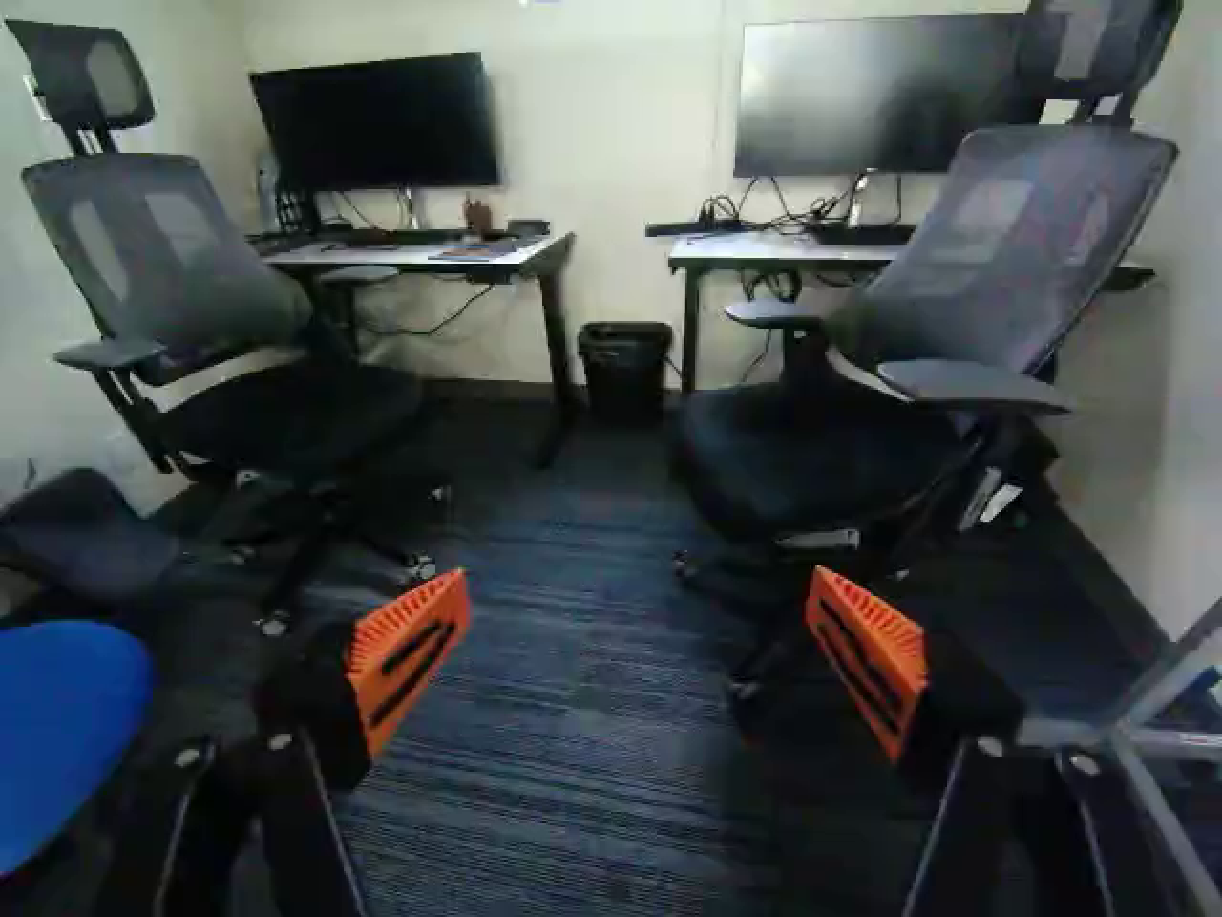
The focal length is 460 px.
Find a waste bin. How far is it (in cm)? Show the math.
Location: (629, 373)
Edge pixels: (624, 321), (624, 426)
Span in the image = 426 - 321 = 105 px
Actual span ≈ 43.2 cm
Distance = focal length * actual span / span in the image = 460 * 43.2 / 105 = 189.3 cm
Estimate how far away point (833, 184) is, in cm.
148.6
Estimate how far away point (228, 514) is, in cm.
156.1
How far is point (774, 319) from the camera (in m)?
0.985
